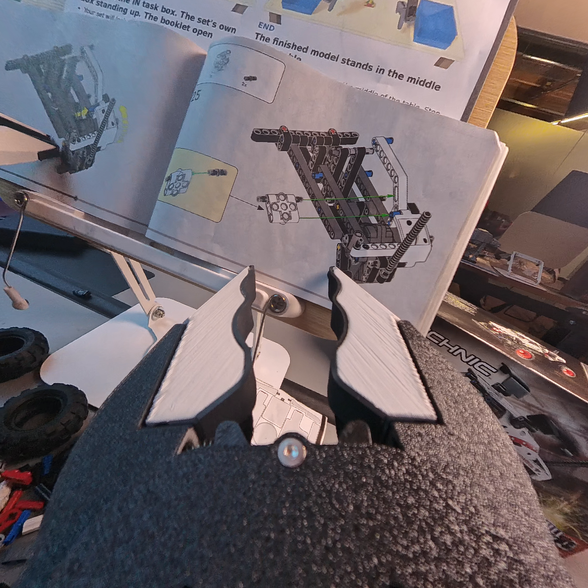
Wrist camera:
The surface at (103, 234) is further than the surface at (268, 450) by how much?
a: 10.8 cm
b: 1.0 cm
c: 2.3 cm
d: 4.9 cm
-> a
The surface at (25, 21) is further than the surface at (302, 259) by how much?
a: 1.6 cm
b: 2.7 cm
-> b
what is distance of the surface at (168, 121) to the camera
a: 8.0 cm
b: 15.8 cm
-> b
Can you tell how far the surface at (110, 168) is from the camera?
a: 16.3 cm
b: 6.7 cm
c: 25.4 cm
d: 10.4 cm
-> a
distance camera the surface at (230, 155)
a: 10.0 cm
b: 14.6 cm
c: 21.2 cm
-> b
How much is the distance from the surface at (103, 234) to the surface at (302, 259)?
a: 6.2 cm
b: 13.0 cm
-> b
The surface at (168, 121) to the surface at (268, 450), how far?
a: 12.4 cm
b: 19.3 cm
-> b
